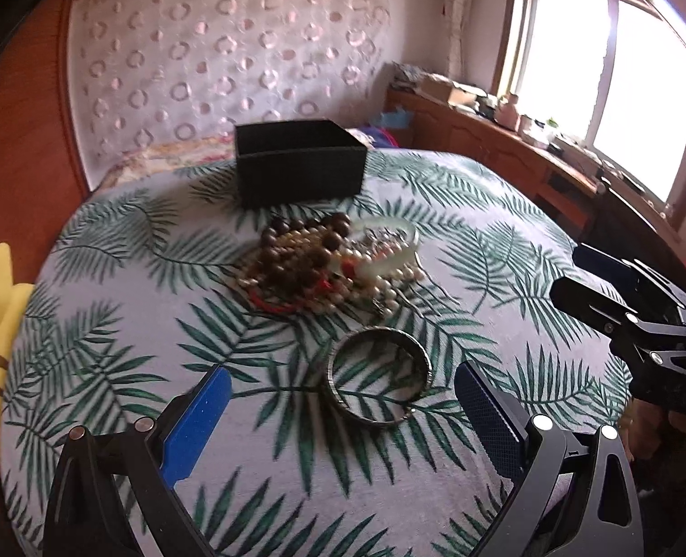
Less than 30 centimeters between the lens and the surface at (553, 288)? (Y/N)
Y
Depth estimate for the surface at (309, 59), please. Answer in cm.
Its depth is about 154.5 centimeters.
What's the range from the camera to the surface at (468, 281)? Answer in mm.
215 millimeters from the camera.
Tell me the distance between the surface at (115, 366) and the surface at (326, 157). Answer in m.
That's roughly 0.242 meters.
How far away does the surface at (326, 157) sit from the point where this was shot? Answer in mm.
242 millimeters from the camera.
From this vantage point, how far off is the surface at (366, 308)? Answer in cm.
18.5 centimeters.
